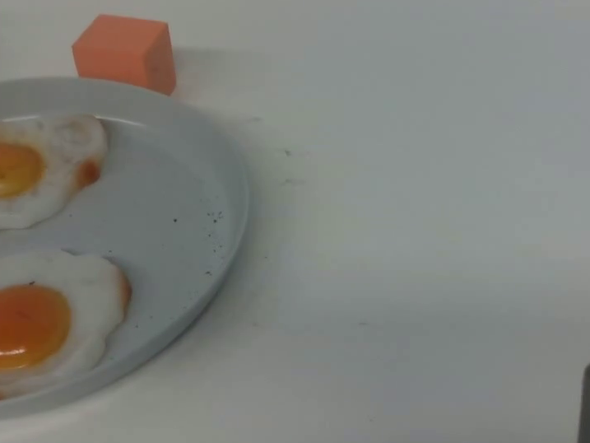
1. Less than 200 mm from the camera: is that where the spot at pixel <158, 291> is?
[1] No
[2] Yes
1
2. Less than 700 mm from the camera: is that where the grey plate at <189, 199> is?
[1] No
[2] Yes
2
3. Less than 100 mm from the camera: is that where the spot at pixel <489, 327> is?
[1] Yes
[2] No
2
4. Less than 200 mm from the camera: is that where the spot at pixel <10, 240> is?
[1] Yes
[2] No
2
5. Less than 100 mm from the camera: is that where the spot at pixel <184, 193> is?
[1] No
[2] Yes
1
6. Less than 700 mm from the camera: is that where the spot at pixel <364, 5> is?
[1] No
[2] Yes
2
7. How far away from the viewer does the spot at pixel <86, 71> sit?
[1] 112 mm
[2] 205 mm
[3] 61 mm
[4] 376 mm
4
